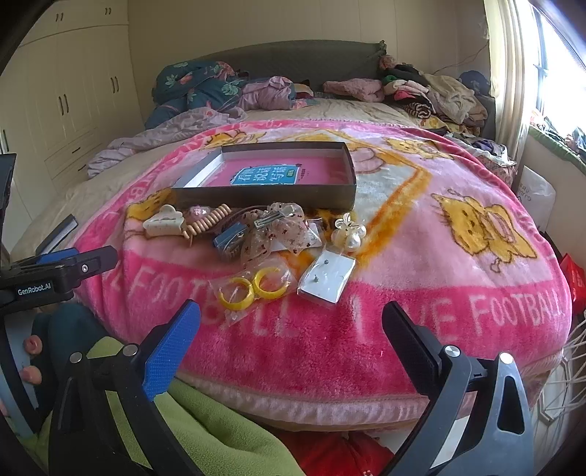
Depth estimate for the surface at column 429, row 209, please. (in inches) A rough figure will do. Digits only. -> 12
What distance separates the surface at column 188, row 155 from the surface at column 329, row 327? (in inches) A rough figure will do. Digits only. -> 25
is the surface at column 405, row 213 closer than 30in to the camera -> yes
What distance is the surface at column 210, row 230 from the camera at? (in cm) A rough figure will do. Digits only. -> 29
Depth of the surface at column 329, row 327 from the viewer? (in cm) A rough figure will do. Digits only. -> 20
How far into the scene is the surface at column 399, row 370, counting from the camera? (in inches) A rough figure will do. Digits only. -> 7
